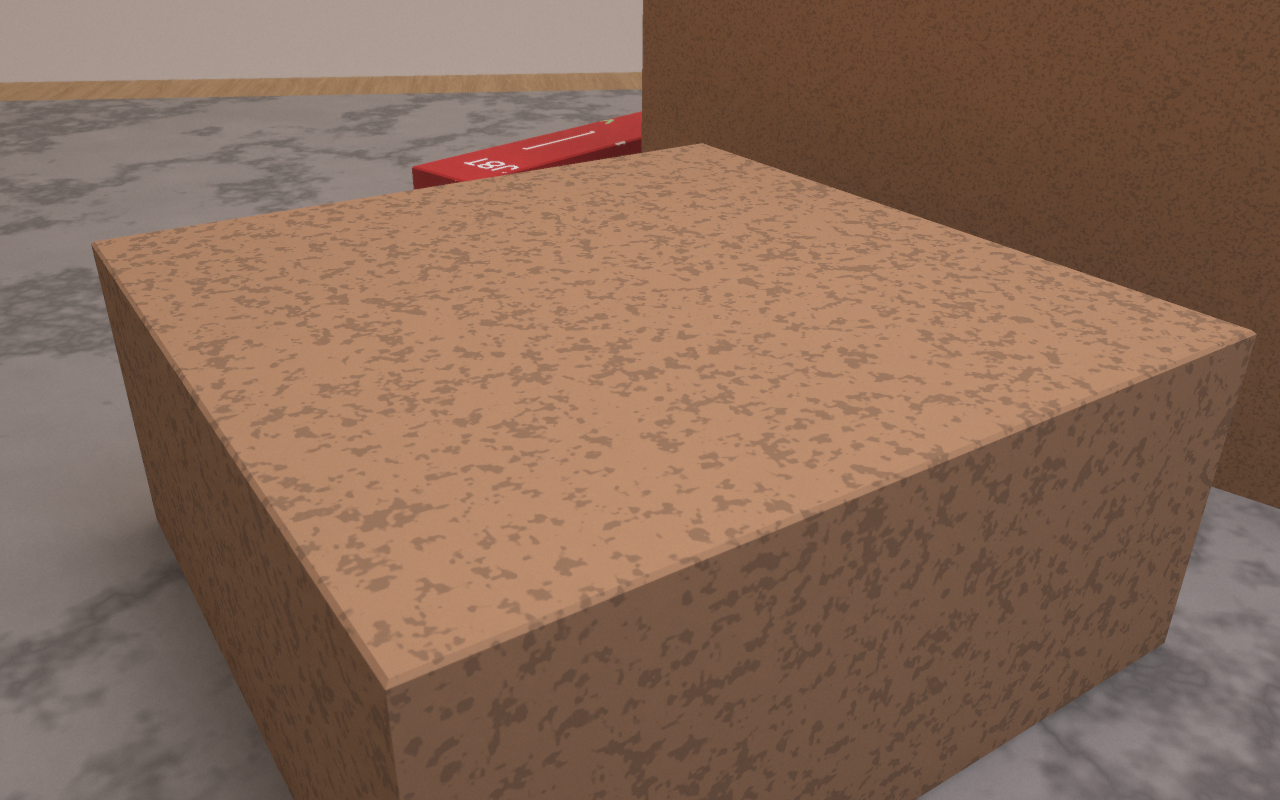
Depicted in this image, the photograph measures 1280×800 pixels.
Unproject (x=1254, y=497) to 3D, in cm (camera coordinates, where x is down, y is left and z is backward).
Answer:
(2.9, -18.3, -31.7)

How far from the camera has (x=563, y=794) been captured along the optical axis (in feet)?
0.495

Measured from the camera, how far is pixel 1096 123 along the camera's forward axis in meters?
0.310

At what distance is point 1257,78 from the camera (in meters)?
0.280

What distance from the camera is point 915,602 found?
0.185 m

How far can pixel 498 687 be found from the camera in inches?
5.32

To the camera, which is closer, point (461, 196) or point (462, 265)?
point (462, 265)

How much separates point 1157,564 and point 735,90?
22.8cm

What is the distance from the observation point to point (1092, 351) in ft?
0.690

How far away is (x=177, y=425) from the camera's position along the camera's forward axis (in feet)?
0.711

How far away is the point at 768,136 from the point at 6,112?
642 millimetres

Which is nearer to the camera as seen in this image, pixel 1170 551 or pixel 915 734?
pixel 915 734

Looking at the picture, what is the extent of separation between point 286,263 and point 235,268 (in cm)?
1.1

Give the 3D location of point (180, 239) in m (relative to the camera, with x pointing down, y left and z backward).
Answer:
(-0.040, 0.115, -0.266)

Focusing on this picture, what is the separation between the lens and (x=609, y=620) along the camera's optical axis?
0.142m

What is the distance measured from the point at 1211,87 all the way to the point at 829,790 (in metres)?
0.218

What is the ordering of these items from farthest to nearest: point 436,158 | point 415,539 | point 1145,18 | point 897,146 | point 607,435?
1. point 436,158
2. point 897,146
3. point 1145,18
4. point 607,435
5. point 415,539
